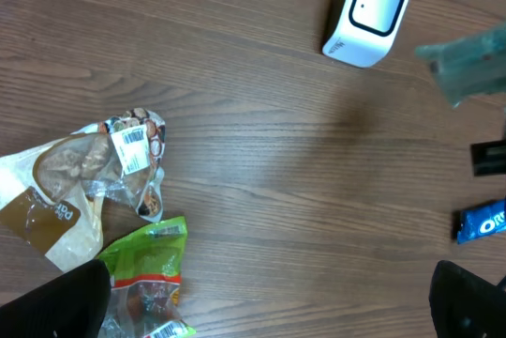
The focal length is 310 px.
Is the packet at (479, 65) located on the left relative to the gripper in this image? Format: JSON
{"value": false}
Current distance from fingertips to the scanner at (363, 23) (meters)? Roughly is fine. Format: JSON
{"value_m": 0.42}
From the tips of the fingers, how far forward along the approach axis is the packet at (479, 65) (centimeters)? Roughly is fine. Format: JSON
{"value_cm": 24}
